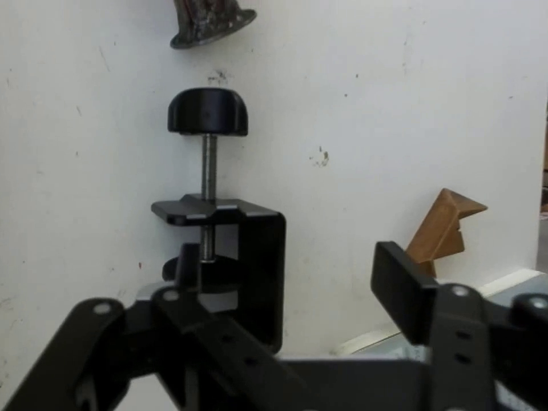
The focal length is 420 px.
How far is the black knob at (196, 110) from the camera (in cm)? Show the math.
Physical size ~ 3.6 cm
Edge pixels: (169, 110), (247, 112)
Size in the image = sqrt((247 - 169)**2 + (112 - 110)**2) = 78 px
Depth = focal length * physical size / size in the image = 420 * 3.6 / 78 = 19.4 cm
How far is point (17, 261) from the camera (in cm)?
20.1
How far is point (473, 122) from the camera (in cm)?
27.3
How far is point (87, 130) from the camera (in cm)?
20.1
